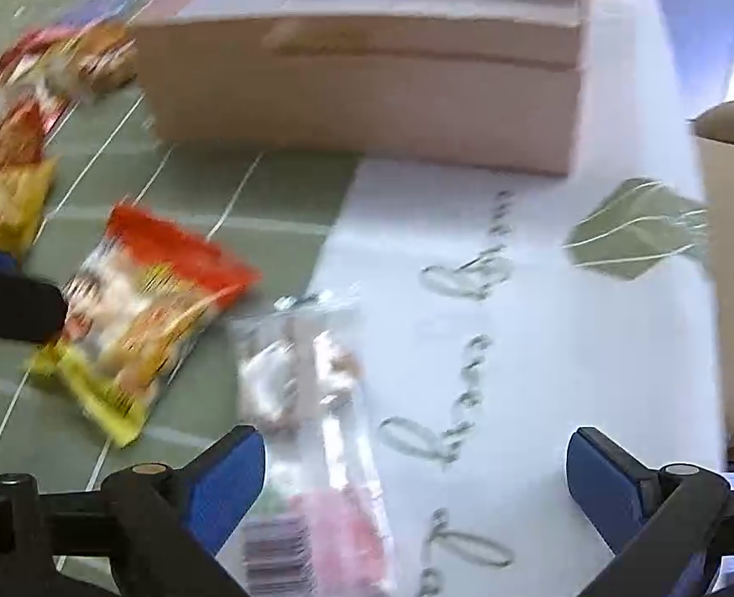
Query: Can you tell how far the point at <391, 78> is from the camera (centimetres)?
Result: 23.3
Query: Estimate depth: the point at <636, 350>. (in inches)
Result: 6.9
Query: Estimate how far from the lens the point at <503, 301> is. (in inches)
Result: 8.2
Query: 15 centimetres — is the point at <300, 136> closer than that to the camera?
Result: no
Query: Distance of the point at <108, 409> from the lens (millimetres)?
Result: 191
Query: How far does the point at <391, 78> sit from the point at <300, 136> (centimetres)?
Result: 5.5
